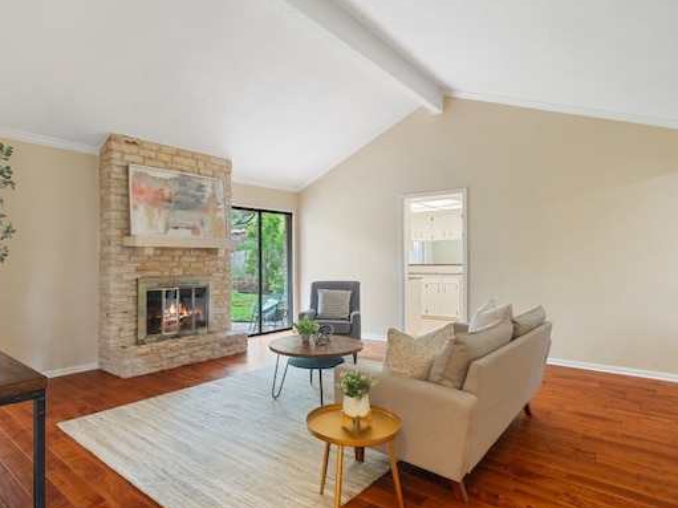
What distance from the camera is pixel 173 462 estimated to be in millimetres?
2593

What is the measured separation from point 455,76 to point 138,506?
5163 millimetres

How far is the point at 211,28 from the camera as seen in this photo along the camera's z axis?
3651 millimetres

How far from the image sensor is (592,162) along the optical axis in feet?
16.5

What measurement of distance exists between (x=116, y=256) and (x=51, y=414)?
1.83 m

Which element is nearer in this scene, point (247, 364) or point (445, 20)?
point (445, 20)

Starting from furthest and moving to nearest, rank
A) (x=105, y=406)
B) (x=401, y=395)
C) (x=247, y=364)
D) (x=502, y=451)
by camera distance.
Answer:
(x=247, y=364)
(x=105, y=406)
(x=502, y=451)
(x=401, y=395)

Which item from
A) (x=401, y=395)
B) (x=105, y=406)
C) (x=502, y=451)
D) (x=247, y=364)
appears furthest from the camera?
(x=247, y=364)

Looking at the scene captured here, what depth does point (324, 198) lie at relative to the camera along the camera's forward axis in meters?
7.15

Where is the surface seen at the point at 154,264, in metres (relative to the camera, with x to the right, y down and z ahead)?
(-2.27, 0.13, 4.97)

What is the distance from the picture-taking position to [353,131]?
20.5 feet

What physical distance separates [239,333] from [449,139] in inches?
155

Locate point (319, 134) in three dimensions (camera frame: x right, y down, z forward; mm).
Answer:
(-297, -1707, 5996)

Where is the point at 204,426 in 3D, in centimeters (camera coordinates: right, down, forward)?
(-104, 133, 314)

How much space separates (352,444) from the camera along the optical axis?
6.45ft

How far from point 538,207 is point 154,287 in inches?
188

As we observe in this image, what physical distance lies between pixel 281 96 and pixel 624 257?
4.26 m

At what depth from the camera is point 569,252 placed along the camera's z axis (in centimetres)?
514

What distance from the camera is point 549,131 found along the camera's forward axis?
17.2ft

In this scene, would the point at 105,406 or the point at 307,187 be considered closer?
the point at 105,406

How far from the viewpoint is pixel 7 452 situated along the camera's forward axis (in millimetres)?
2652

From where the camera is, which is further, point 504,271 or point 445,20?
point 504,271

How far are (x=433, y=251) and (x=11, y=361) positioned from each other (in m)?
8.78
